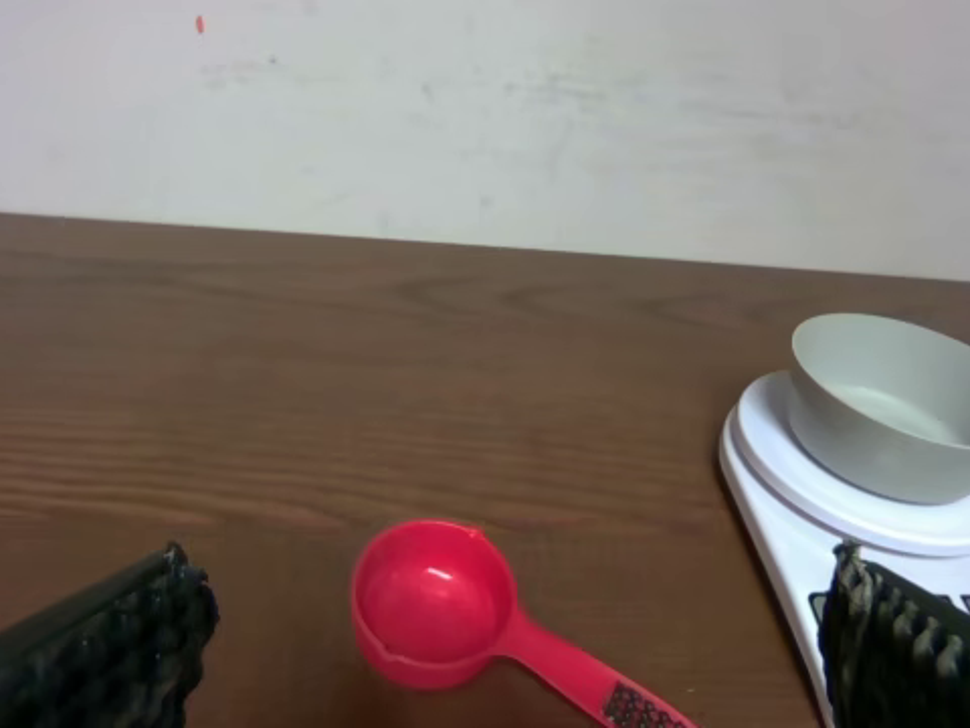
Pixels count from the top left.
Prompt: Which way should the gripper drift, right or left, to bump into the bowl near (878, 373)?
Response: right

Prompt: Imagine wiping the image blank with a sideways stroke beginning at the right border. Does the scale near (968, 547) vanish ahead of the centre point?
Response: yes

